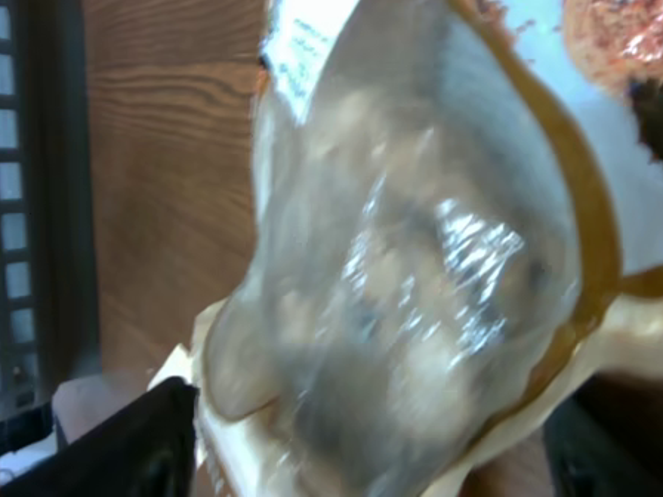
L/R of the white printed label w.r.t. gripper:
Left
gripper-frame up/down to the white printed label:
Up: 7 cm
the white printed label along-axis offset from the jaw tips:
3 cm
